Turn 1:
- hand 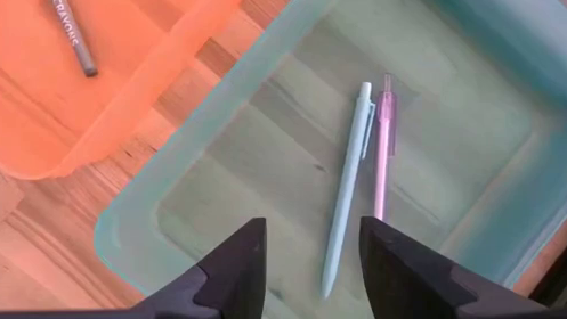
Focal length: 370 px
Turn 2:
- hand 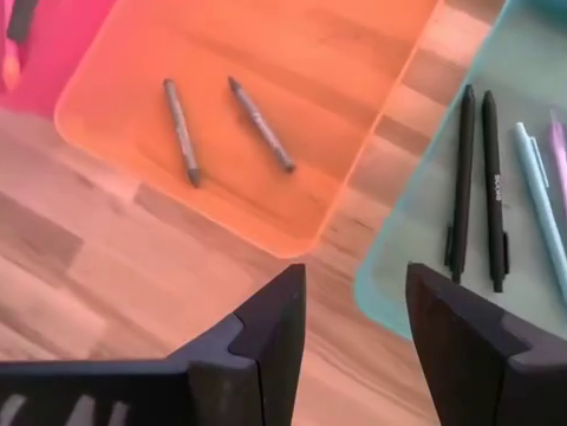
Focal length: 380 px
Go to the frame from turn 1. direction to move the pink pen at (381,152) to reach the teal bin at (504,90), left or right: right
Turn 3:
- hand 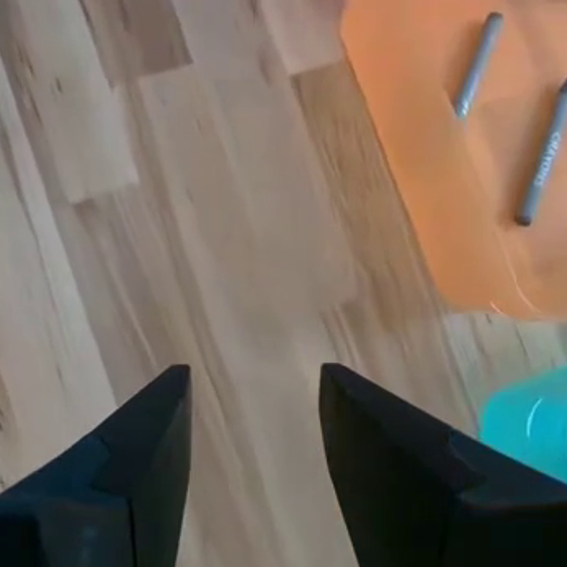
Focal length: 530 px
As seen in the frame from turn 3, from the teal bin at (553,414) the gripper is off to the left.
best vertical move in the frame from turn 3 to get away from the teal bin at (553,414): up
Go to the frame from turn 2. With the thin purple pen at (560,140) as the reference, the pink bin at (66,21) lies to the left in the picture.
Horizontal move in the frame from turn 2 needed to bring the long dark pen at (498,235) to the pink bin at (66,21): left.
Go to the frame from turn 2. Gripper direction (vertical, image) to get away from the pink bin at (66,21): down.
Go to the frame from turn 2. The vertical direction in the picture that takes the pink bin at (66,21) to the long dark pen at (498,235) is down.
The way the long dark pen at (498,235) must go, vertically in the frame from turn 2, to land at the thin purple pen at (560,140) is up.
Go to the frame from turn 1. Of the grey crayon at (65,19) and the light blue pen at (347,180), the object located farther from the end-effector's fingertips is the grey crayon.
